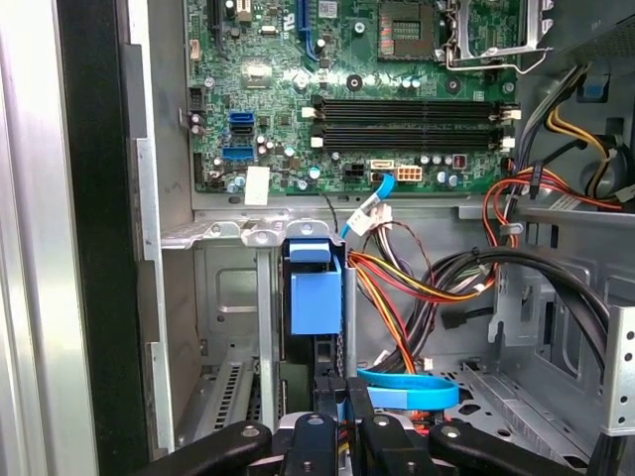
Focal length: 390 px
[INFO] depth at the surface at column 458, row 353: 34.0 centimetres
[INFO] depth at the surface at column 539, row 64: 28.4 centimetres
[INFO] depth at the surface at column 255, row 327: 32.1 centimetres
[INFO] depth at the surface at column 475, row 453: 9.8 centimetres
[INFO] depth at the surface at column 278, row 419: 17.4 centimetres
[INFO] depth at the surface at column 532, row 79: 30.8 centimetres
